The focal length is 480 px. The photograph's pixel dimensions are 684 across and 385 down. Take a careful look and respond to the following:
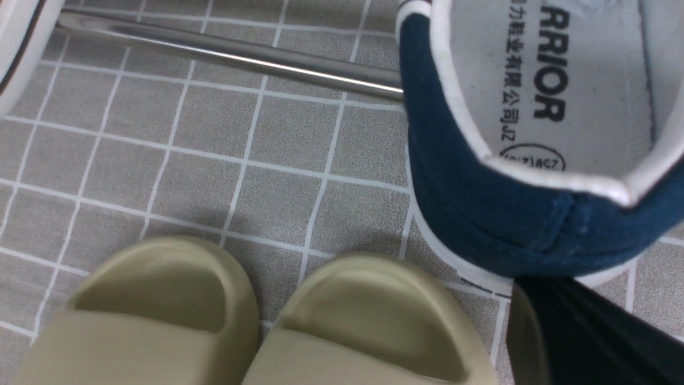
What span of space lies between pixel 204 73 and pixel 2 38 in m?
0.106

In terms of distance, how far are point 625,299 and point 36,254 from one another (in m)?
0.324

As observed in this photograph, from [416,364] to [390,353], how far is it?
1.2cm

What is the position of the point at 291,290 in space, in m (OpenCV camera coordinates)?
(-0.026, 0.048, 0.252)

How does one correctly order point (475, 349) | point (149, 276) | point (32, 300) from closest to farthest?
point (475, 349) → point (149, 276) → point (32, 300)

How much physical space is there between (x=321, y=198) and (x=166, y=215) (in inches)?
3.69

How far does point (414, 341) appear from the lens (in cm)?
20.6

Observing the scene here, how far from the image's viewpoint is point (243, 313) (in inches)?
9.45

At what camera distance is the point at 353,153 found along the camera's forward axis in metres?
0.260

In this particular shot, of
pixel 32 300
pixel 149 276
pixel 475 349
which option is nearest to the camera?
pixel 475 349

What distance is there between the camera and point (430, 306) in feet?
0.686

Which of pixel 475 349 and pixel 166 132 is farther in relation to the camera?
pixel 166 132

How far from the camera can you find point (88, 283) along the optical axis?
0.816ft

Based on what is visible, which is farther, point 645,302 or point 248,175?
point 248,175

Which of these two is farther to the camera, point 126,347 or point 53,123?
point 53,123

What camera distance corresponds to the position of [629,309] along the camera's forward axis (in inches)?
8.33

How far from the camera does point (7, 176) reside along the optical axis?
1.048ft

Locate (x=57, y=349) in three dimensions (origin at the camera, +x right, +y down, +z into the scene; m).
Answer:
(-0.124, 0.066, 0.212)

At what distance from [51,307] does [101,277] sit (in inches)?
2.55

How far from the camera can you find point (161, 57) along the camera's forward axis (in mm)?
308

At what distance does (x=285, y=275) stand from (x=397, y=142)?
0.300 feet

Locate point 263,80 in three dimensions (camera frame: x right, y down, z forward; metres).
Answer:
(-0.046, -0.069, 0.285)

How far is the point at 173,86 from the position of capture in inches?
11.84
